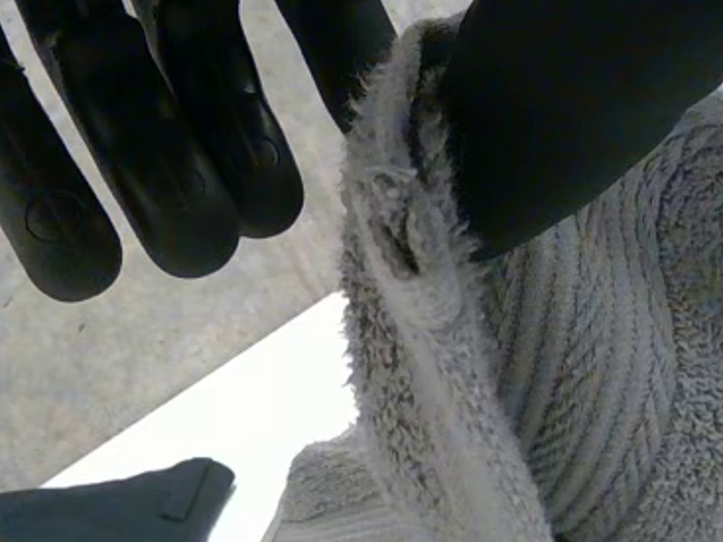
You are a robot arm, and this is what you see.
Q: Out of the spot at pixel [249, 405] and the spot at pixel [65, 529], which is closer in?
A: spot at pixel [65, 529]
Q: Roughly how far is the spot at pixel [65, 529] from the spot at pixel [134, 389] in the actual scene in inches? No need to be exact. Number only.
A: 12
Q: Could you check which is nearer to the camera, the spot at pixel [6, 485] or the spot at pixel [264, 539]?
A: spot at pixel [264, 539]
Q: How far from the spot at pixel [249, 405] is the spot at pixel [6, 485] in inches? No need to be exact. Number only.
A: 10
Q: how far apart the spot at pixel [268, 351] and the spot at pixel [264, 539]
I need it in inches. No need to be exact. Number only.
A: 12
